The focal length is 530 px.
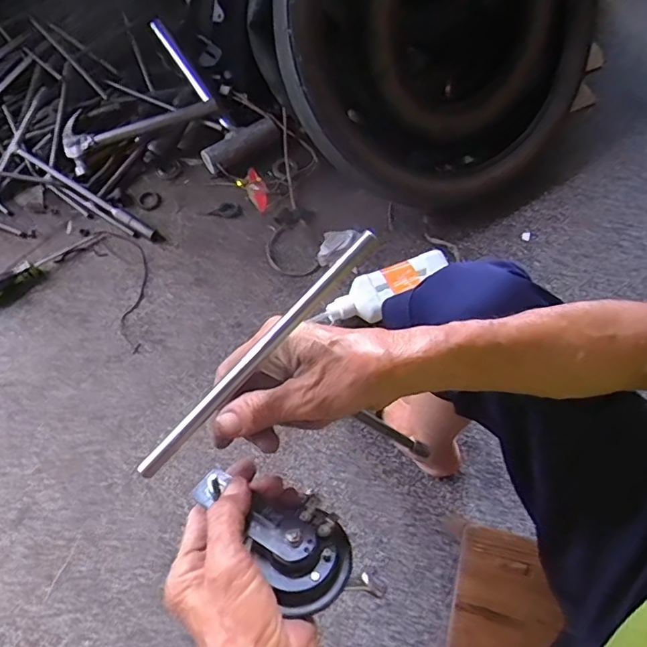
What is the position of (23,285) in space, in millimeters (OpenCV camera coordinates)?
(-522, -66, 922)

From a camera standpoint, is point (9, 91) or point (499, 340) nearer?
point (499, 340)

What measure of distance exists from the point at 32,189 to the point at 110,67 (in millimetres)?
303

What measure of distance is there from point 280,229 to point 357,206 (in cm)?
14.7

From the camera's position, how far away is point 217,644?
269mm

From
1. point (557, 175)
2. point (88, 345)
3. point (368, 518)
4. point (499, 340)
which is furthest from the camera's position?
point (557, 175)

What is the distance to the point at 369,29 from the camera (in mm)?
801

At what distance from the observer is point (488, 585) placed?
0.578 meters

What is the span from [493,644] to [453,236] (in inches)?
26.62

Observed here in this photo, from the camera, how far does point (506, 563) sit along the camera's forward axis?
1.918 feet

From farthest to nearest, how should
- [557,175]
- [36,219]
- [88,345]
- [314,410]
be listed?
[557,175] > [36,219] > [88,345] > [314,410]

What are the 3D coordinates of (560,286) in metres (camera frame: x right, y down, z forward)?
(0.429, -0.067, 0.960)

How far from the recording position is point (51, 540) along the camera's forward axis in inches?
30.05

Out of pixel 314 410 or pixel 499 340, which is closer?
pixel 314 410

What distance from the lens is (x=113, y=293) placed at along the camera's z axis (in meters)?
0.919

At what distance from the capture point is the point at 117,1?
109.2 cm

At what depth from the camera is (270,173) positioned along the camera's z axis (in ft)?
3.339

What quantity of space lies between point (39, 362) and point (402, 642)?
70.1cm

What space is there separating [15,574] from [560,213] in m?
1.097

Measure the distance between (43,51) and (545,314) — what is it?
3.600 ft

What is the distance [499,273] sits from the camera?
0.418 meters

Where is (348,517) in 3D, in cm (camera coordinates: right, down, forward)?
(3.7, 28.9, 78.8)

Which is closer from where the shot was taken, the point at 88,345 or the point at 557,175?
the point at 88,345
